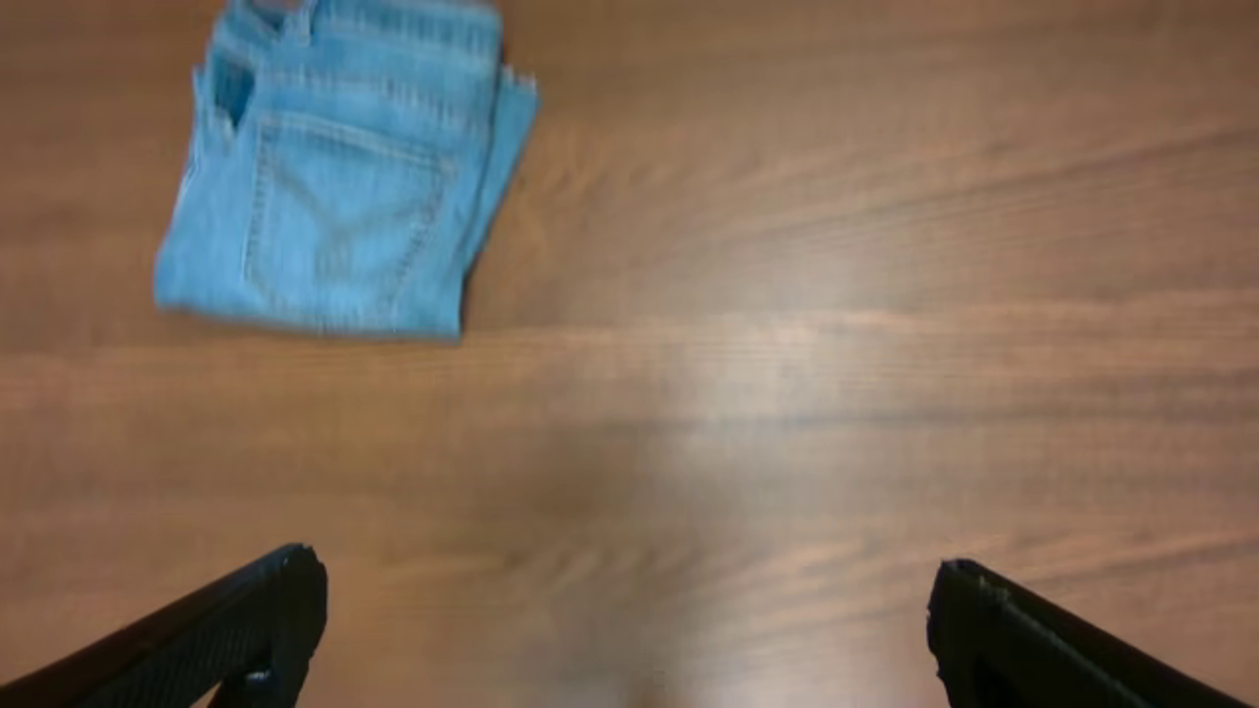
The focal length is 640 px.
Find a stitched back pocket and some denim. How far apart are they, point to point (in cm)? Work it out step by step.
Stitched back pocket: pixel (351, 187), depth ≈ 44.1 cm
Denim: pixel (364, 118), depth ≈ 44.0 cm
Gap across the image ≈ 4.9 cm
Depth gap = 44.1 - 44.0 = 0.1 cm
Straight-line distance = √(gap across the image² + depth gap²) = √(4.9² + 0.1²) = 4.9 cm
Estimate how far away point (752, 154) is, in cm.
48.0
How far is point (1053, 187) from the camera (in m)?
0.46
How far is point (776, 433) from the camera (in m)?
0.46
